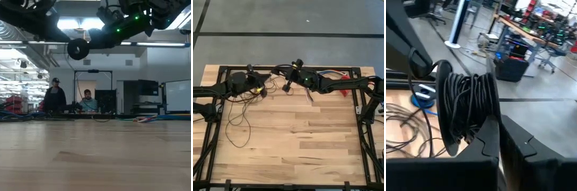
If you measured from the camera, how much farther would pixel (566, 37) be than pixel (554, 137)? 1.27 m
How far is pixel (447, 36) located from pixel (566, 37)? 2.37 m
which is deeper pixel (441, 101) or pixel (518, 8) pixel (518, 8)
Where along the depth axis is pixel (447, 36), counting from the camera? 3.50 m
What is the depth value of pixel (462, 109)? 0.12 m
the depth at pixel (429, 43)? 2.91 m
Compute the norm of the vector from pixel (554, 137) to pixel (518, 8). 2.58 m
